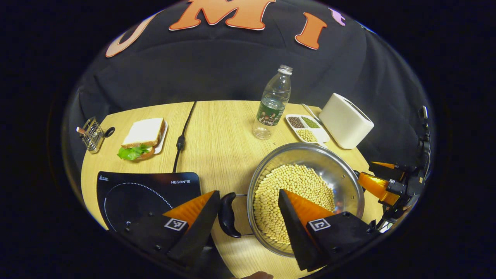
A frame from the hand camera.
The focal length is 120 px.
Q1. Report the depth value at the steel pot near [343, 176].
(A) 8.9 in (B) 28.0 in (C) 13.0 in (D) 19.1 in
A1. A

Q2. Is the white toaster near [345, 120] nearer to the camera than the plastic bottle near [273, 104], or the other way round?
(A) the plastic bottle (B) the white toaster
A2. A

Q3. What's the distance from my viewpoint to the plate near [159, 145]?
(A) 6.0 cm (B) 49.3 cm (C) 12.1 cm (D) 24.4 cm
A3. D

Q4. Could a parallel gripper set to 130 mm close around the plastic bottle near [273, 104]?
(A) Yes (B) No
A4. A

